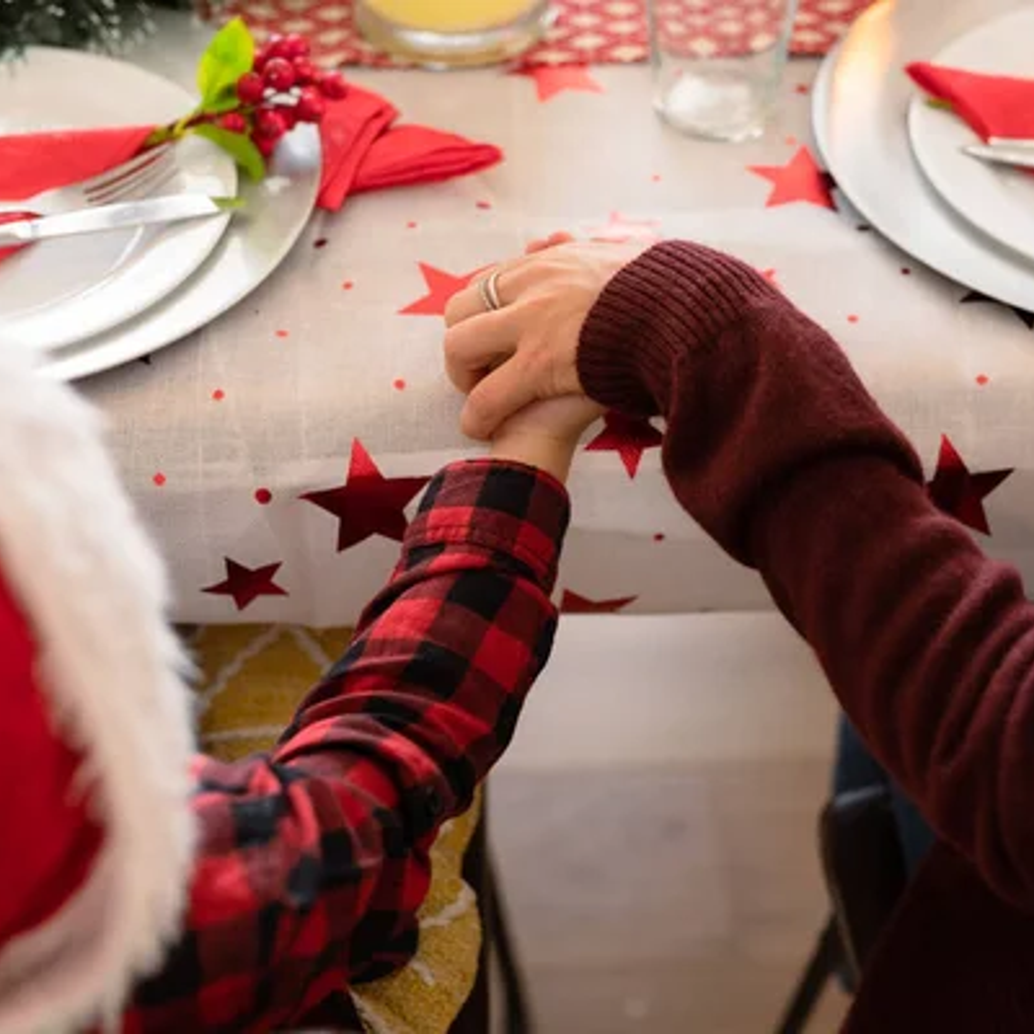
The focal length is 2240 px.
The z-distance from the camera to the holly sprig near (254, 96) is 1.04 meters.
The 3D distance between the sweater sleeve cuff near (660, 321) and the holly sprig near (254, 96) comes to 0.23 meters.
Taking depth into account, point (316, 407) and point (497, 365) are 0.08 meters apart.
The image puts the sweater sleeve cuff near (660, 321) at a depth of 0.96 meters.
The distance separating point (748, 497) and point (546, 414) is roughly 0.11 meters.
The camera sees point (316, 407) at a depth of 0.98 meters.
